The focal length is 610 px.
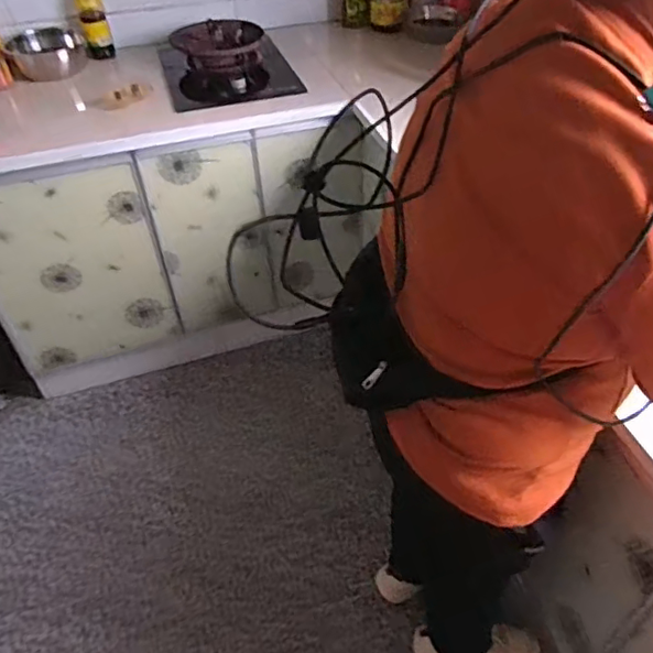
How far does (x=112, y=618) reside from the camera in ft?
4.773

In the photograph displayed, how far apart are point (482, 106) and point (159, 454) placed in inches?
58.90

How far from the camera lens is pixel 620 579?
3.060 feet

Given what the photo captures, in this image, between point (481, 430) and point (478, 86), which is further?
point (481, 430)

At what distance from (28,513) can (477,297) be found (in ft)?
4.894

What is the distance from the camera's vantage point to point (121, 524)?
5.318ft

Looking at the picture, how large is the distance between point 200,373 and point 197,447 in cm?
23.1

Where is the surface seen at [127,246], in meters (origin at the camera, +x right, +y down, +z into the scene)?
(-0.501, -0.206, 1.588)

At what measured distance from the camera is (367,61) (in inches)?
70.08

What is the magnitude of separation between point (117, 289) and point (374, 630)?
3.449 feet

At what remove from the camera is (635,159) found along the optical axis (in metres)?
0.442

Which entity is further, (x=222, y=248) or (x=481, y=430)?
(x=222, y=248)

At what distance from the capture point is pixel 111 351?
1781mm

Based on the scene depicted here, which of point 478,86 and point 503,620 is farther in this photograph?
point 503,620

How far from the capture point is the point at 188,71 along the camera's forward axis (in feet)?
5.371

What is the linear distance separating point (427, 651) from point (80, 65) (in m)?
1.660

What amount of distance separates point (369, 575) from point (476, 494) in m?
0.833

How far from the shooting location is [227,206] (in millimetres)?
1594

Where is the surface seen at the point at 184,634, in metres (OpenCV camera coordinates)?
(-0.311, 0.682, 1.431)

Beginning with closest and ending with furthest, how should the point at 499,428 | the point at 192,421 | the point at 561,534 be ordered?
the point at 499,428 → the point at 561,534 → the point at 192,421

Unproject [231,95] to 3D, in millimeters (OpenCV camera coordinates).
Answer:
(-230, -568, 1498)

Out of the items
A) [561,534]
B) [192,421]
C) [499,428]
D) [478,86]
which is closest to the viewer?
[478,86]

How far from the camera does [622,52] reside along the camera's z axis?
468 millimetres
